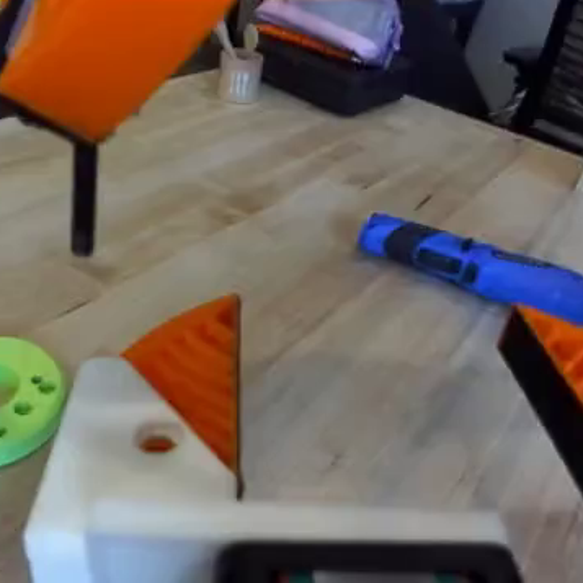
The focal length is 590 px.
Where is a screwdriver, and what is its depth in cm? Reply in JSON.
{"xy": [507, 278], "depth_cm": 49.7}
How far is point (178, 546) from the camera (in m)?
0.09
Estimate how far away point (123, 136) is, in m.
0.70
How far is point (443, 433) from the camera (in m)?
0.40
